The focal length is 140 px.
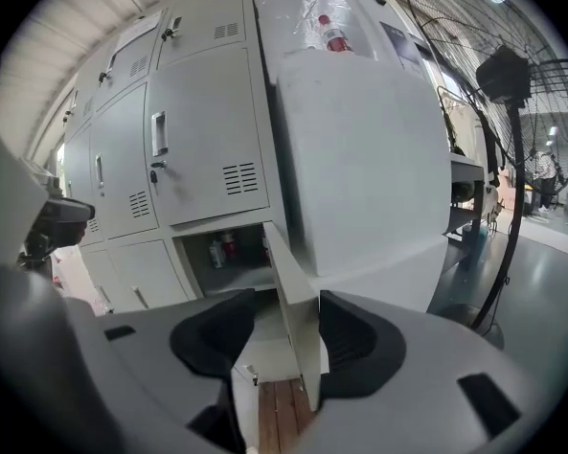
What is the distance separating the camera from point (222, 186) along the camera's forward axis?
29.2 cm

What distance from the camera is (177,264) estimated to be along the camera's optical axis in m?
0.337

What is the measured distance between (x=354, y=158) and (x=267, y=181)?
0.186m

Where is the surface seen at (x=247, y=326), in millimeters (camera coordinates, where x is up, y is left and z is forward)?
(-66, 24, 85)

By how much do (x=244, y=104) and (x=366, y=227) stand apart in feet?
1.247

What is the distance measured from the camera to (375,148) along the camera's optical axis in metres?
0.249

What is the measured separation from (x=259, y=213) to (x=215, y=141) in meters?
0.185

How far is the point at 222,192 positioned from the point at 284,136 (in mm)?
193

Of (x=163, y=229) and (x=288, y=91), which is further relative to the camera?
(x=163, y=229)

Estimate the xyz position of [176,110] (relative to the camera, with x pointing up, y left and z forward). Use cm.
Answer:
(26.4, 24.7, 23.0)

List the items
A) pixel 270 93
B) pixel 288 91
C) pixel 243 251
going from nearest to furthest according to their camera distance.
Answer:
pixel 288 91
pixel 270 93
pixel 243 251

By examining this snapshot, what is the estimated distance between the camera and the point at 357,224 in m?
0.291

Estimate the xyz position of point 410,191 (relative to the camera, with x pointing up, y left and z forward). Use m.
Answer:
(0.087, -0.311, 0.282)

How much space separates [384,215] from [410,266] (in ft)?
0.616

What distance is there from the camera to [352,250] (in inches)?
11.99

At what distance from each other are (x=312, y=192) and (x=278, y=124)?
216 millimetres

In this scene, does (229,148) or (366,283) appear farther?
(366,283)

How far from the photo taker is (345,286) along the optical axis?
307mm

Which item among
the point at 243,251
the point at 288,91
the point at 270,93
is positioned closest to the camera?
the point at 288,91

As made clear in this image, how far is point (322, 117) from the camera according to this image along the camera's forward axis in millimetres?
226

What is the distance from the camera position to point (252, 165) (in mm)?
290

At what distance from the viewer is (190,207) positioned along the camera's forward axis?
29.1 centimetres

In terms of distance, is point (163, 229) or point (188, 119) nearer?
point (188, 119)
